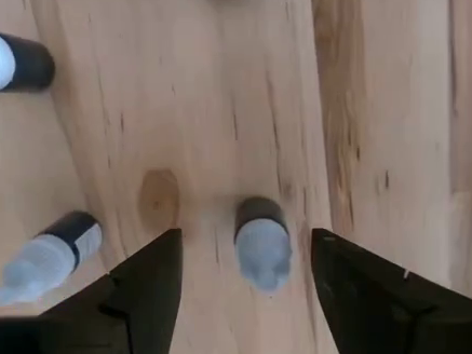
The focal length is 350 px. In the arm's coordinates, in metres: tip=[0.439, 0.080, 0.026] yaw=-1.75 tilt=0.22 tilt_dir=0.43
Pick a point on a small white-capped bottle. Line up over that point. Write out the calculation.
Small white-capped bottle: at (263, 240)
Spot straight below the gripper: (251, 242)
Offset right in the image ≈ 0.004 m
Offset up in the image ≈ 0.003 m
Image right, in the arm's axes = (cos(yaw), sin(yaw)) = (cos(-1.75), sin(-1.75)) = (-0.178, -0.984)
Image up, in the arm's axes = (-sin(yaw), cos(yaw)) = (0.984, -0.178)
Move = offset right × image right + offset up × image up = 0.004 × (-0.178, -0.984) + 0.003 × (0.984, -0.178) = (0.002, -0.004) m
New position = tip + move = (0.439, 0.080) + (0.002, -0.004) = (0.441, 0.076) m
Length of the move = √(0.002² + (-0.004)²) = 0.004 m
Lined up already (within 0.02 m)? 0.004 < 0.02, so yes
